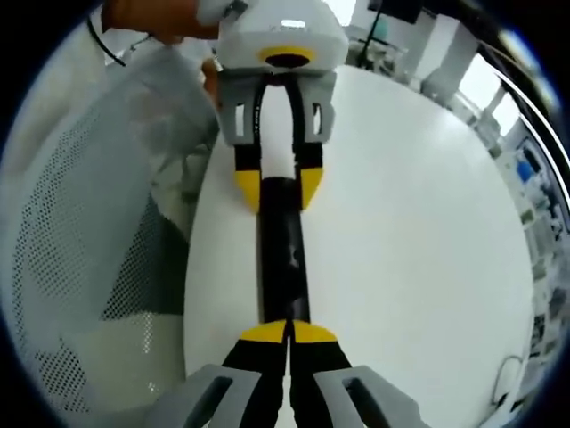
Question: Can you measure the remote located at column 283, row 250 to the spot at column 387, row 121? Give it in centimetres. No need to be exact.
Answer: 35cm

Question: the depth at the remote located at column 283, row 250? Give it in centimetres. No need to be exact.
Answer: 16cm

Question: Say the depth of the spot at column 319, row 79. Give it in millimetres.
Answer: 116mm

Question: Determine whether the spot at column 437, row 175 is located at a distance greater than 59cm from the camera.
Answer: no

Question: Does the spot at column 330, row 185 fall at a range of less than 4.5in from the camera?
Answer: no

